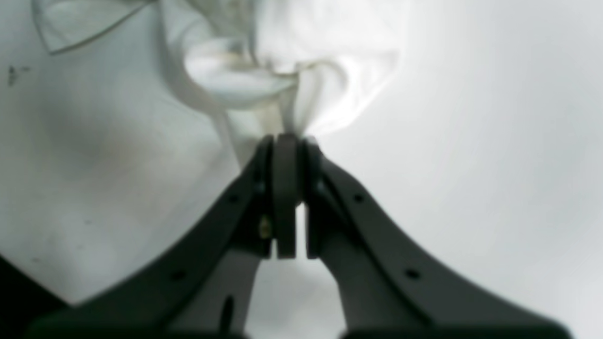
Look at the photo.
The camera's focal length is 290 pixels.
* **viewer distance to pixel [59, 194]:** 156 mm
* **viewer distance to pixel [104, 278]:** 144 mm
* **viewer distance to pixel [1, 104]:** 173 mm
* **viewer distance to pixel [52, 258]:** 151 mm
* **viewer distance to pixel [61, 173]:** 158 mm
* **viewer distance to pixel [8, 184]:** 163 mm
